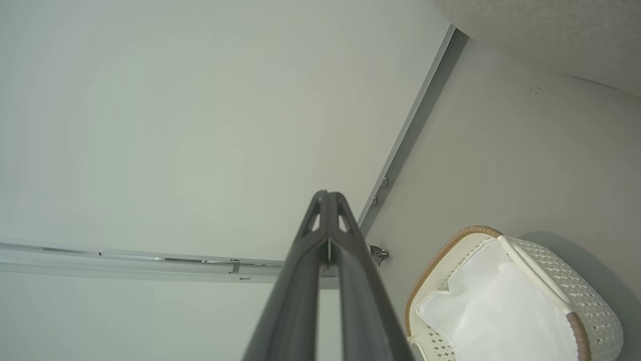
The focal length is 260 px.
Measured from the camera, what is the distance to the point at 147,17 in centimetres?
51.8

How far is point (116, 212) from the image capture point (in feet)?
2.500

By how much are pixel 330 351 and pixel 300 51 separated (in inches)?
32.45

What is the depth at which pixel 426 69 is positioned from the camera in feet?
2.179

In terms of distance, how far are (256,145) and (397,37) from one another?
45.7 centimetres

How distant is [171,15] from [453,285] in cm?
79.1

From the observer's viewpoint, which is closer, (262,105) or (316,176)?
(262,105)

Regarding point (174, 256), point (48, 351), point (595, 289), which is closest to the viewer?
point (595, 289)

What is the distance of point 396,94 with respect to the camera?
0.693 meters

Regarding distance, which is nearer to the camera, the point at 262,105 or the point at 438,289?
the point at 438,289

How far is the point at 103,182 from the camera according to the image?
2.290 ft

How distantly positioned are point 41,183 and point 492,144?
1146 mm

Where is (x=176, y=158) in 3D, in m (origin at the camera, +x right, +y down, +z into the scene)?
(-0.397, -0.059, 0.698)

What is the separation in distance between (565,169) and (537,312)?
233 mm

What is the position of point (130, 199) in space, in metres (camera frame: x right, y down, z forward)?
(-0.559, 0.055, 0.742)

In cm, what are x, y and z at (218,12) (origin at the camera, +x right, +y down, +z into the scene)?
(-22.0, -36.3, 53.7)

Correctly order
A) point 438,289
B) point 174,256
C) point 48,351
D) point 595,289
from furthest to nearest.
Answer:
point 174,256, point 48,351, point 438,289, point 595,289

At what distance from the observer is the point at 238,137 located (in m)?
0.701

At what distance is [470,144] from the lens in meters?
0.602

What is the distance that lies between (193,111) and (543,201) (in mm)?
768

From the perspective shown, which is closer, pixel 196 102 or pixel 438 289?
pixel 438 289

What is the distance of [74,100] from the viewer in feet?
1.865

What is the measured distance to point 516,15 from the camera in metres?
0.227
